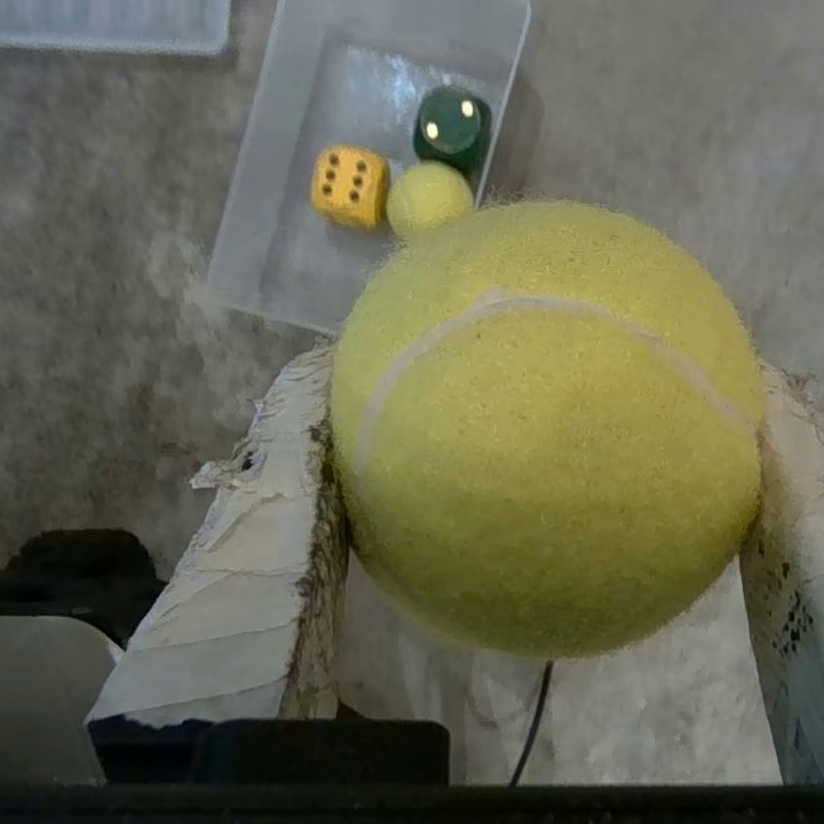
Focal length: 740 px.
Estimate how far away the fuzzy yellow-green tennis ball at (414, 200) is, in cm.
54.0
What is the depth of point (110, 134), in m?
0.617
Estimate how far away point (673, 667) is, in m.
0.585
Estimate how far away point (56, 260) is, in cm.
62.2
